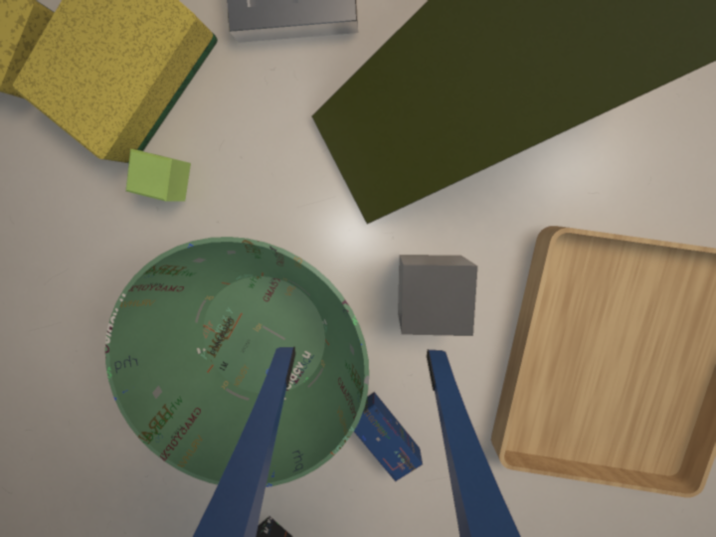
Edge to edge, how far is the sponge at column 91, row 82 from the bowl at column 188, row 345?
7.3 cm
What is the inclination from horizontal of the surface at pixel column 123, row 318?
72 degrees
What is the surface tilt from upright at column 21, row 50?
1 degree
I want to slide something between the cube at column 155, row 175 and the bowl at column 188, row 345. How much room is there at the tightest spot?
3.9 cm
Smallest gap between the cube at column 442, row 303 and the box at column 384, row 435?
6.0 cm
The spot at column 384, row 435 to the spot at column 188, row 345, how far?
14.8 cm
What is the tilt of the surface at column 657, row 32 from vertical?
48 degrees
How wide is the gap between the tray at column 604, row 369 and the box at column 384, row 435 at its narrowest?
5.2 cm
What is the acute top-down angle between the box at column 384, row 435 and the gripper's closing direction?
52 degrees
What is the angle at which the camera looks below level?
79 degrees
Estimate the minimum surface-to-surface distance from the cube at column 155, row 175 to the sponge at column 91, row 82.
0.6 cm
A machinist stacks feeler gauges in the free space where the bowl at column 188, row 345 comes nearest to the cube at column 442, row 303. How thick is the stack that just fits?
2.3 cm
